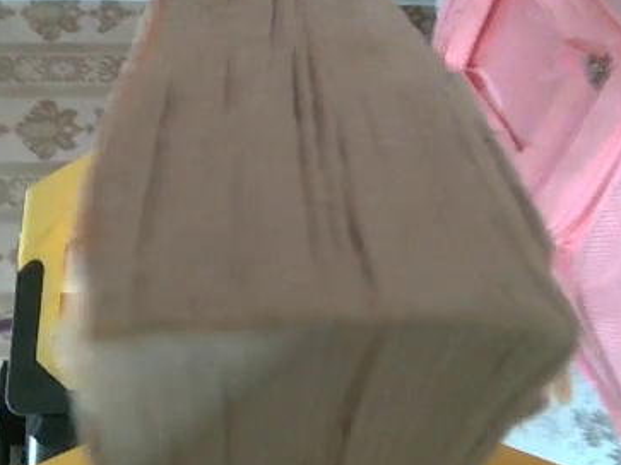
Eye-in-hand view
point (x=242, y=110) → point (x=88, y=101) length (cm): 73
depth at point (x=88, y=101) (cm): 73
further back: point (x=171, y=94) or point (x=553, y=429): point (x=553, y=429)
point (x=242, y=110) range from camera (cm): 6
